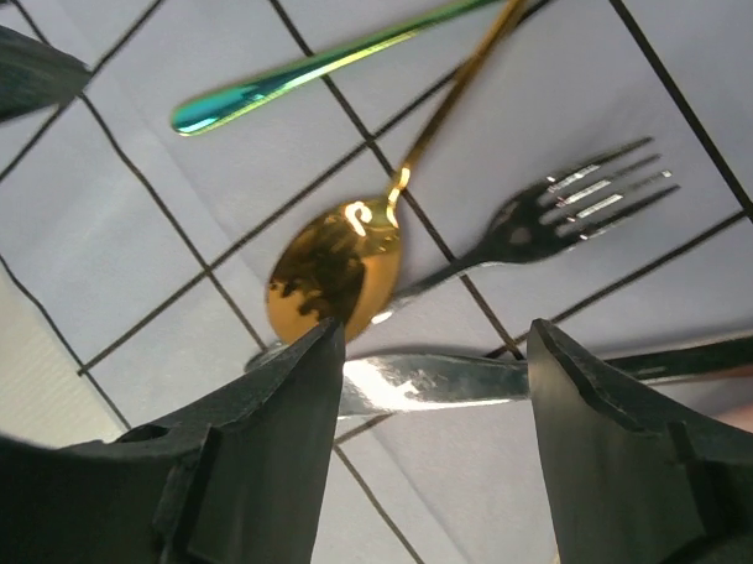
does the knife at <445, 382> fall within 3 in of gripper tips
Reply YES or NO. YES
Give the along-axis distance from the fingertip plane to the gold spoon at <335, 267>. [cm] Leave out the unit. 2.5
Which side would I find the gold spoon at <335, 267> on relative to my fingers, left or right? left
